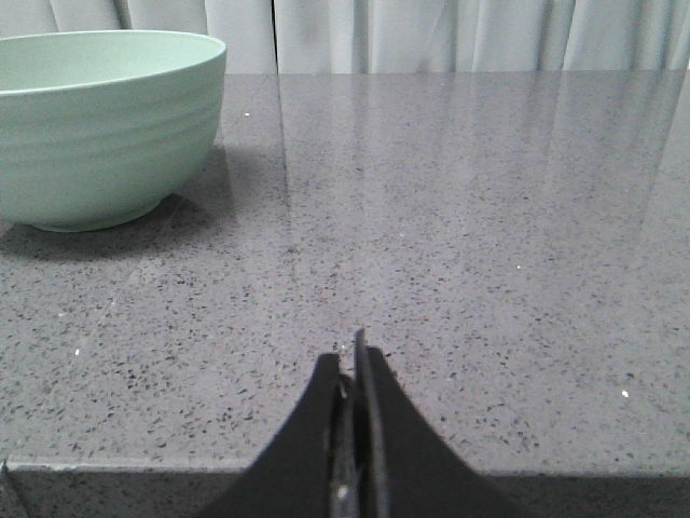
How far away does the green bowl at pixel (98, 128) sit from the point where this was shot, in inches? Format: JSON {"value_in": 10.2}
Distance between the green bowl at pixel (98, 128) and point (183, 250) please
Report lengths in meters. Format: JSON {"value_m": 0.082}
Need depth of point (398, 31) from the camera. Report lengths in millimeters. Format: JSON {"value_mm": 710}
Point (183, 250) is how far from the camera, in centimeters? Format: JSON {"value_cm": 30.9}
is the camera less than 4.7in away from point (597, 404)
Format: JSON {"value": false}
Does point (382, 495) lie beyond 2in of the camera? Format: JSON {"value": true}
